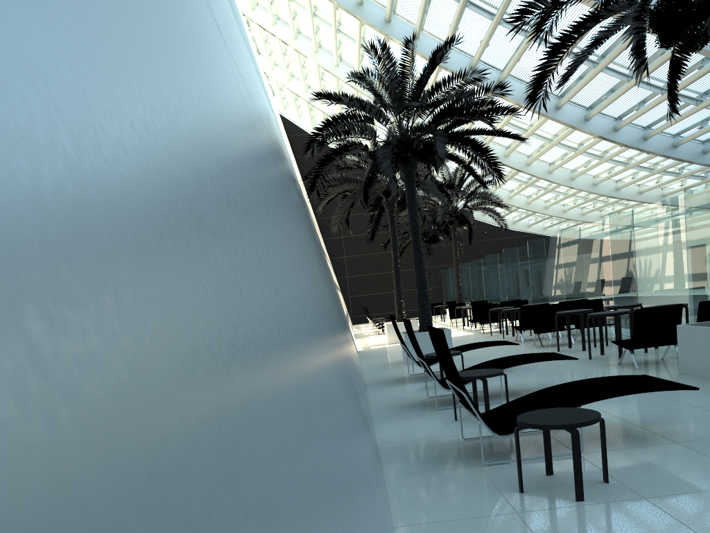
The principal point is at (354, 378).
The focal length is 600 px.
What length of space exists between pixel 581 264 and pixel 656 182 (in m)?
11.0

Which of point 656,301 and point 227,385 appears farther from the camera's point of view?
point 656,301

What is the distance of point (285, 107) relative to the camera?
117ft

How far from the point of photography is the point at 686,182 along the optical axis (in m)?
23.2

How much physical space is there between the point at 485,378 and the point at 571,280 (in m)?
10.2

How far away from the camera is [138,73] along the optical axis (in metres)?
0.98

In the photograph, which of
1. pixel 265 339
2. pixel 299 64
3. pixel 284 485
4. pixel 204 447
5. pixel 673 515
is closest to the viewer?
pixel 204 447

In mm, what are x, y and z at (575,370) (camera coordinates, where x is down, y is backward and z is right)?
(-126, -9366, 3411)

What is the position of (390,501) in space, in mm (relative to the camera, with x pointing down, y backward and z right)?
(885, -4377, 259)

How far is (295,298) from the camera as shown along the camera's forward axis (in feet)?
8.16

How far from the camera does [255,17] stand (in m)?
23.7

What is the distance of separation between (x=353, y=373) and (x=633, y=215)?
28.5ft

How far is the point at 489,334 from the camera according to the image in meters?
18.1

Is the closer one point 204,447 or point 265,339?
point 204,447

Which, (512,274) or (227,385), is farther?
(512,274)

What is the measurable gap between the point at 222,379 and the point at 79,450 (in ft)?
1.46

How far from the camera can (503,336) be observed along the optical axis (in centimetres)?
1625

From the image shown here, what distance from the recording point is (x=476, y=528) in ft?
12.2

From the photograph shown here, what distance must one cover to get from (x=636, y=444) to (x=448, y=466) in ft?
5.20

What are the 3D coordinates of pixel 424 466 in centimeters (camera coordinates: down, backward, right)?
(74, -517, 60)

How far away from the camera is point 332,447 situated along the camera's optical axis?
76.3 inches

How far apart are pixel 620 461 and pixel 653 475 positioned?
40cm

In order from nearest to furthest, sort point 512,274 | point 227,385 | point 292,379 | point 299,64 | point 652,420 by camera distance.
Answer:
point 227,385
point 292,379
point 652,420
point 512,274
point 299,64
